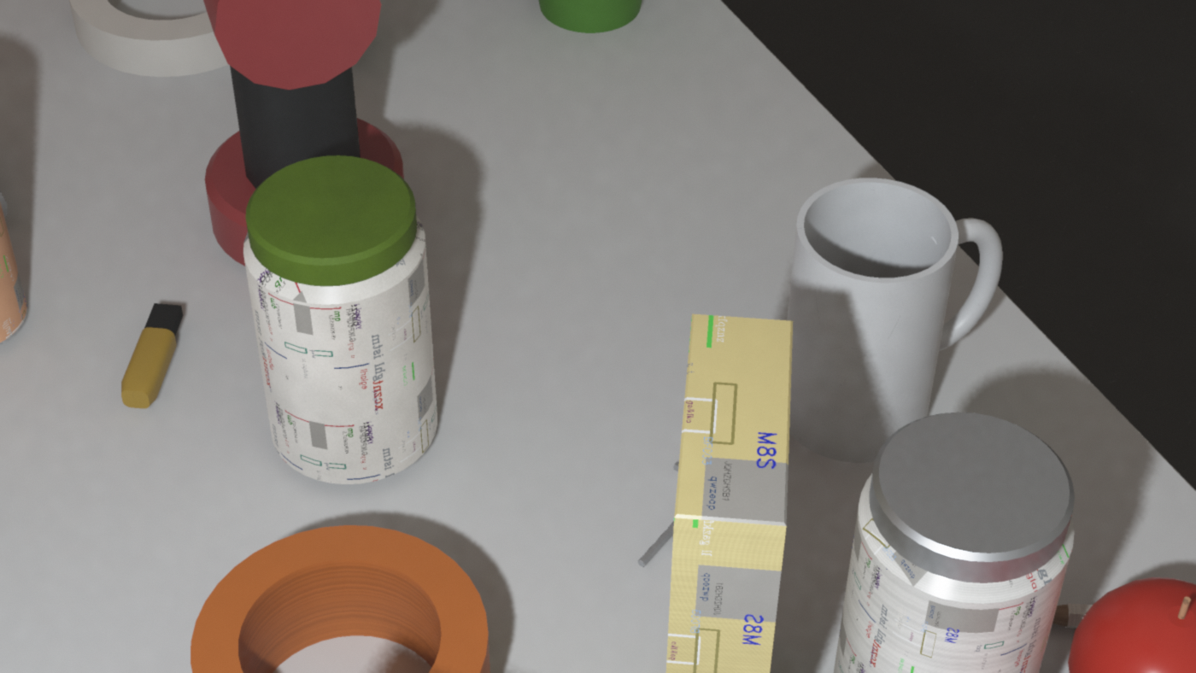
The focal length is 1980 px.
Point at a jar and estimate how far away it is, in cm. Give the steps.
Location: (342, 318)
Edges: (321, 157), (370, 481)
Size in pixels = sqrt((370 - 321)^2 + (481 - 157)^2) = 328 px
Physical size: about 14.2 cm
Distance = focal length * physical size / size in pixels = 1980 * 14.2 / 328 = 85.7 cm
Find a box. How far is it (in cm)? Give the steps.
Location: (730, 496)
Edges: (676, 493), (786, 499)
Size in pixels = sqrt((786 - 676)^2 + (499 - 493)^2) = 110 px
Physical size: about 3.4 cm
Distance = focal length * physical size / size in pixels = 1980 * 3.4 / 110 = 61.2 cm
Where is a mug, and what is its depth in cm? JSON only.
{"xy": [875, 322], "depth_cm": 81.7}
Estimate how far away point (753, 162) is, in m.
1.028
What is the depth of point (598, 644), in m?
0.802
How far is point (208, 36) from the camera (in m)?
1.067
